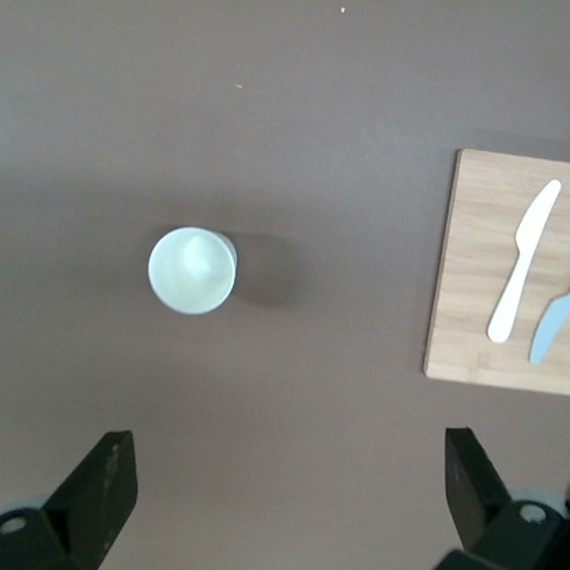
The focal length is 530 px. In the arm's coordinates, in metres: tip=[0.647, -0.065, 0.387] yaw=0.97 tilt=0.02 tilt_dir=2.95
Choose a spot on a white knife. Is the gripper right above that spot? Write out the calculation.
White knife: at (528, 236)
Where the gripper would land: (312, 265)
Error right in the picture ≈ 0.217 m
Error up in the picture ≈ 0.029 m
Picture right, in the arm's axes = (cos(yaw), sin(yaw)) = (cos(0.97), sin(0.97)) = (0.565, 0.825)
Picture up, in the arm's axes = (-sin(yaw), cos(yaw)) = (-0.825, 0.565)
Move = error right * picture right + error up * picture up = 0.217 * (0.565, 0.825) + 0.029 * (-0.825, 0.565) = (0.099, 0.195) m
New position = tip + move = (0.647, -0.065) + (0.099, 0.195) = (0.746, 0.130) m
Distance to move = sqrt(0.099^2 + 0.195^2) = 0.219 m
Lined up (within 0.02 m)? 0.219 >= 0.02, so no
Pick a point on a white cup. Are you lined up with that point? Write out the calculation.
White cup: at (192, 263)
Where the gripper would land: (312, 265)
Error right in the picture ≈ -0.107 m
Error up in the picture ≈ 0.014 m
Picture right, in the arm's axes = (cos(yaw), sin(yaw)) = (cos(0.97), sin(0.97)) = (0.565, 0.825)
Picture up, in the arm's axes = (-sin(yaw), cos(yaw)) = (-0.825, 0.565)
Move = error right * picture right + error up * picture up = -0.107 * (0.565, 0.825) + 0.014 * (-0.825, 0.565) = (-0.072, -0.080) m
New position = tip + move = (0.647, -0.065) + (-0.072, -0.080) = (0.575, -0.145) m
Distance to move = sqrt((-0.072)^2 + (-0.080)^2) = 0.108 m
Lined up (within 0.02 m)? 0.108 >= 0.02, so no
